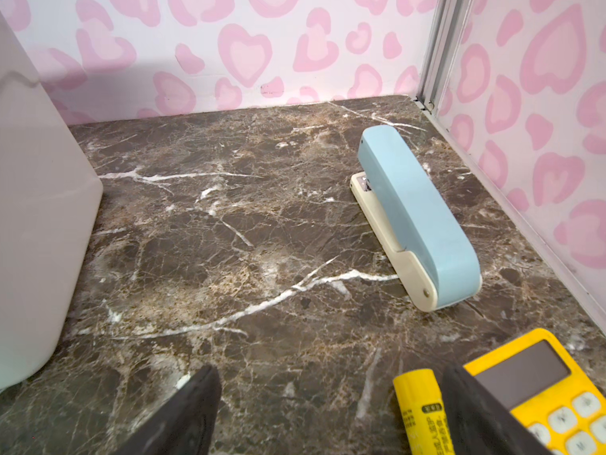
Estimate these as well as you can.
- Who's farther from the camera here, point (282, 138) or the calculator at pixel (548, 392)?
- Point (282, 138).
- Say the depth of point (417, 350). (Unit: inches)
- 7.0 inches.
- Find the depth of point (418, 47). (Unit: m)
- 0.406 meters.
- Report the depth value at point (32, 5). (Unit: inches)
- 13.4 inches.
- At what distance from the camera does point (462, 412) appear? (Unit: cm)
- 7.6 centimeters.
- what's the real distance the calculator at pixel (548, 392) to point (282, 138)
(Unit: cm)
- 33.2 centimeters.
